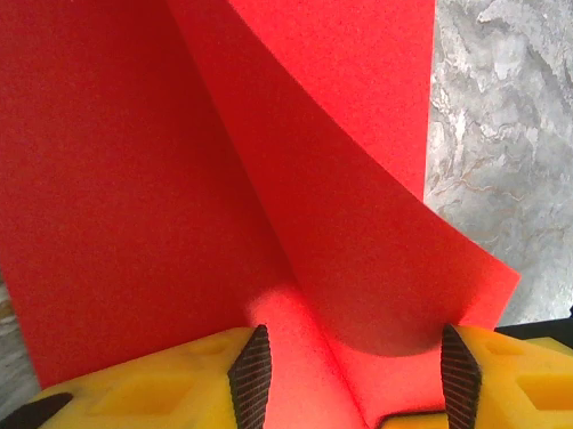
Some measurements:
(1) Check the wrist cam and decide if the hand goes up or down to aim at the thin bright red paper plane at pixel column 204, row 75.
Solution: up
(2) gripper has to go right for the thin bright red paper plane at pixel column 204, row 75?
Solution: Nope
